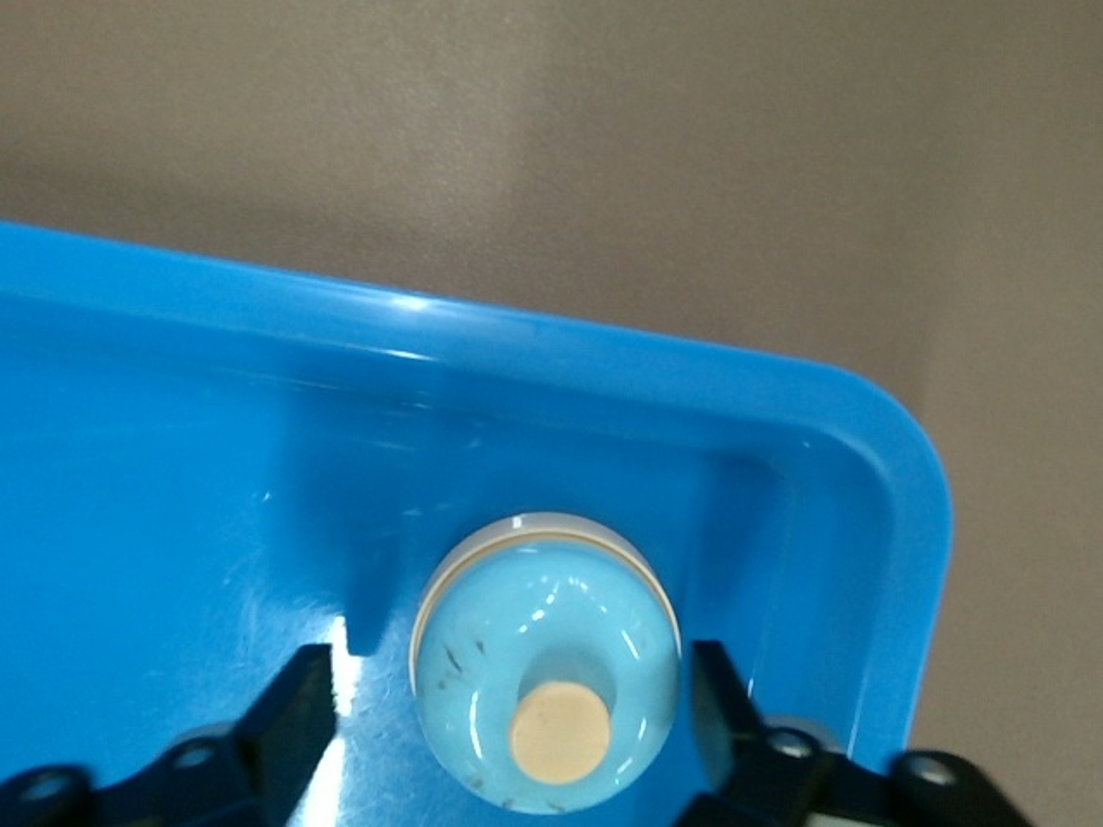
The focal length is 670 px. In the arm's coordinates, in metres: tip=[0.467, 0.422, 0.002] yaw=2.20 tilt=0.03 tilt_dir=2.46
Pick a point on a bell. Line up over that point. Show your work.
Bell: at (543, 664)
Going straight down, the gripper lands at: (511, 658)
Gap right in the image ≈ 0.007 m
Gap up in the image ≈ 0.013 m
Image right, in the arm's axes = (cos(yaw), sin(yaw)) = (cos(2.20), sin(2.20)) = (-0.589, 0.808)
Image up, in the arm's axes = (-sin(yaw), cos(yaw)) = (-0.808, -0.589)
Move = gap right × image right + gap up × image up = 0.007 × (-0.589, 0.808) + 0.013 × (-0.808, -0.589) = (-0.015, -0.002) m
Target = tip + move = (0.467, 0.422) + (-0.015, -0.002) = (0.452, 0.420) m
Distance to move = √((-0.015)² + (-0.002)²) = 0.015 m
Lined up already (within 0.02 m)? 0.015 < 0.02, so yes
